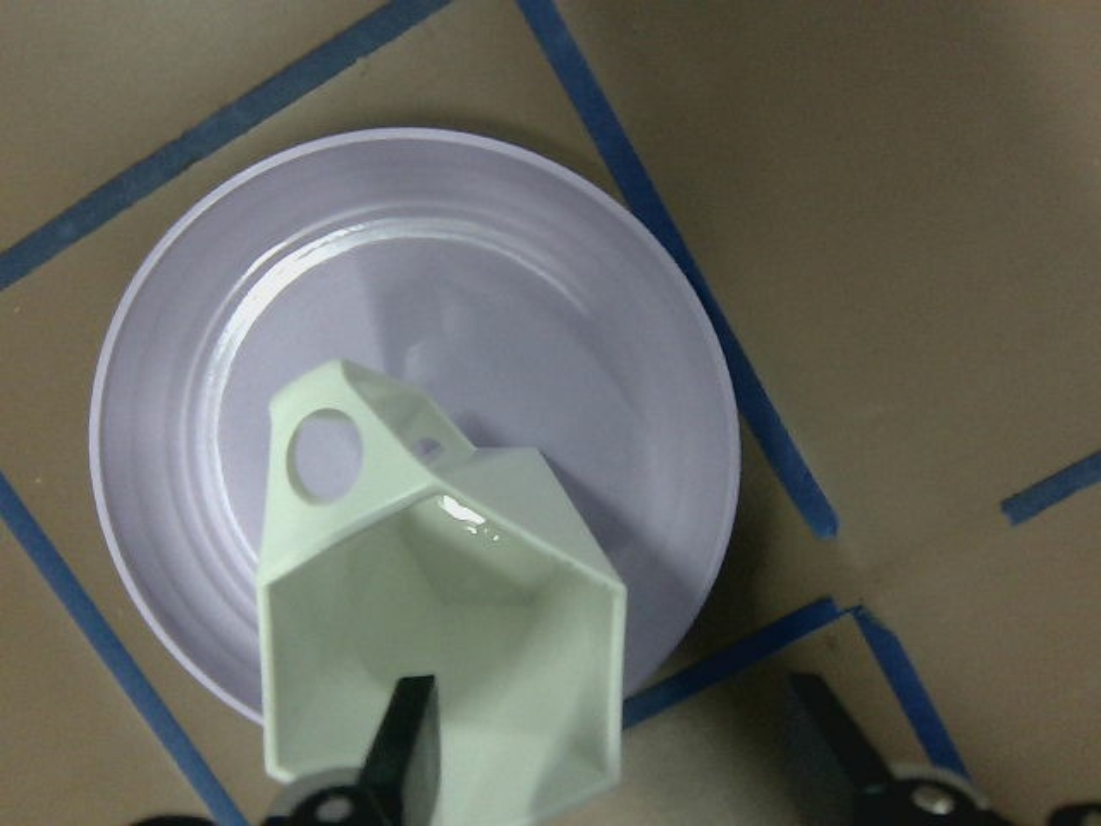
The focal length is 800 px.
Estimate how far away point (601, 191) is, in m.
0.231
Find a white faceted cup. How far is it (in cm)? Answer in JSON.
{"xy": [501, 639], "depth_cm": 25.2}
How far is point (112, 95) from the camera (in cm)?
24.9
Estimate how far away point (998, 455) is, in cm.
26.6
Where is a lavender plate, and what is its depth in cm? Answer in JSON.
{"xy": [518, 310], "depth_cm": 25.6}
